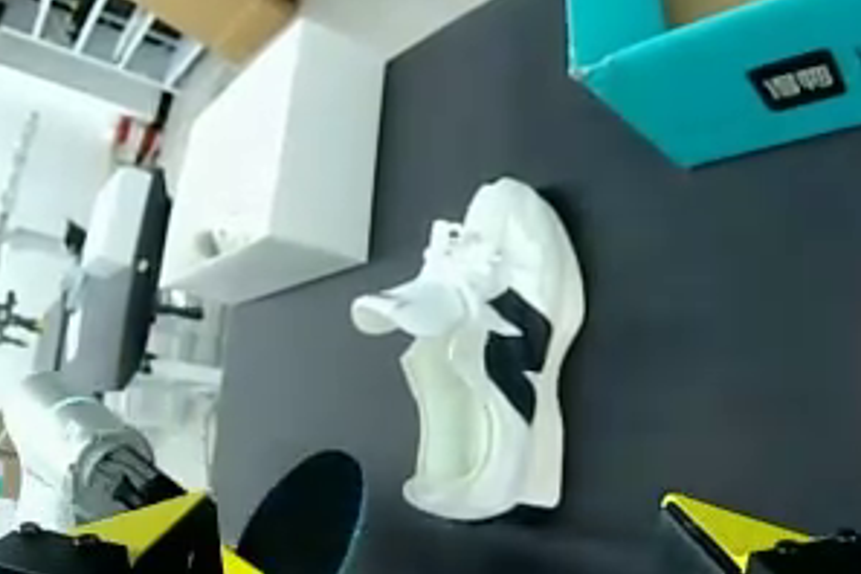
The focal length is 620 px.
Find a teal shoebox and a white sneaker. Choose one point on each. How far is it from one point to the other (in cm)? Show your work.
Teal shoebox: at (731, 42), depth ≈ 29.5 cm
White sneaker: at (491, 314), depth ≈ 47.0 cm
Gap across the image ≈ 20.0 cm
Depth gap = 47.0 − 29.5 = 17.5 cm
Straight-line distance = √(gap across the image² + depth gap²) = √(20.0² + 17.5²) = 26.6 cm
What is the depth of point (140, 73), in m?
4.553
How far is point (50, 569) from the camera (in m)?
0.068
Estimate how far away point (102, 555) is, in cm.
7.7
